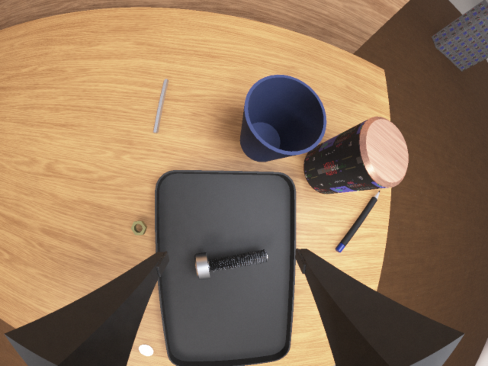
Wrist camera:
In the wrist camera, up or down from the end effector centerline, how far is the cup at 281,119 (inches)? Return JSON. Positive means down.
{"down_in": -3.7}
In the wrist camera, up or down from the end effector centerline, how far is the tray at 235,298 (inches)? Return JSON. Use signs: + is down.
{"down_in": 4.6}
In the wrist camera, up or down from the end effector centerline, how far is the bolt at 226,262 (inches)? Return JSON. Use signs: + is down.
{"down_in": 2.3}
